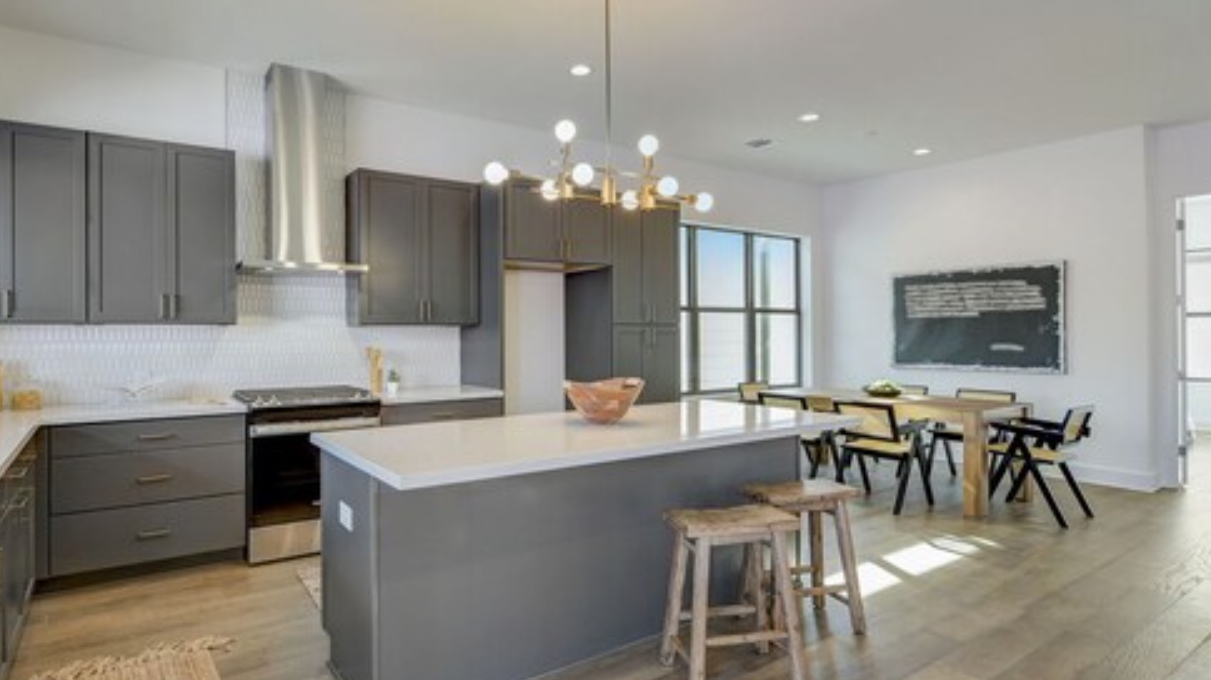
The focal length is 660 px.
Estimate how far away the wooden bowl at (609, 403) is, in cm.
279.3
